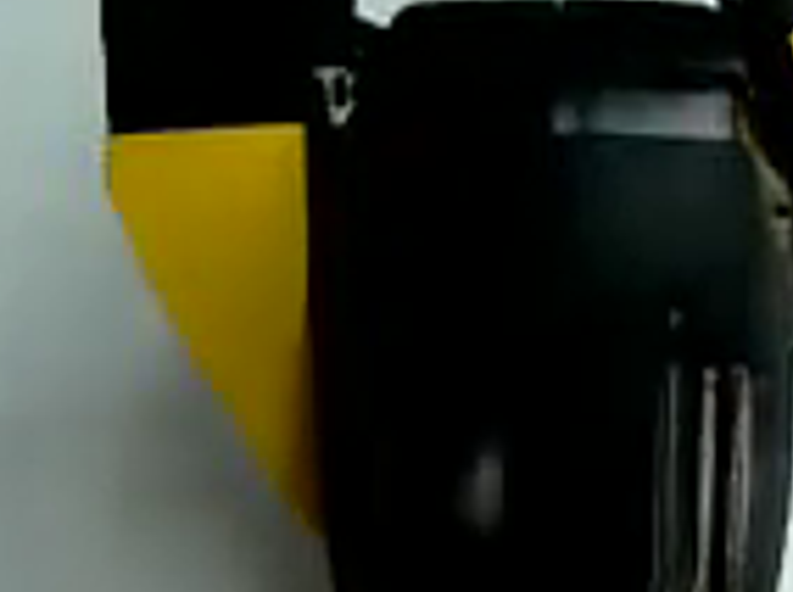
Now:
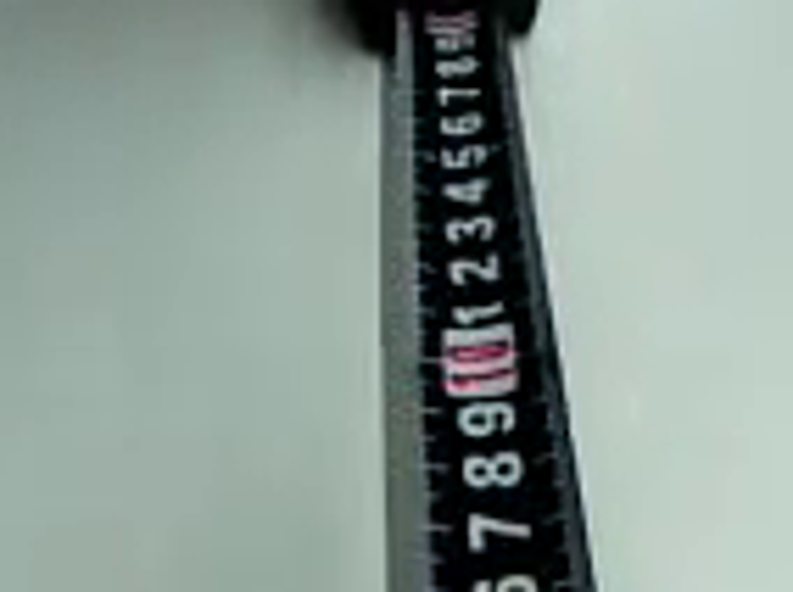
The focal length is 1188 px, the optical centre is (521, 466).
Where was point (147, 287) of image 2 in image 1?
out of view
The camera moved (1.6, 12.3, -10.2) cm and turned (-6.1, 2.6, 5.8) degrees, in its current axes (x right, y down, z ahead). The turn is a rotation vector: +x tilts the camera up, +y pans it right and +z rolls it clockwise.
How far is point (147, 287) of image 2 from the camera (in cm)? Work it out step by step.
Match in image 1: out of view, so can't triangulate
Depth by eye: about 20.5 cm
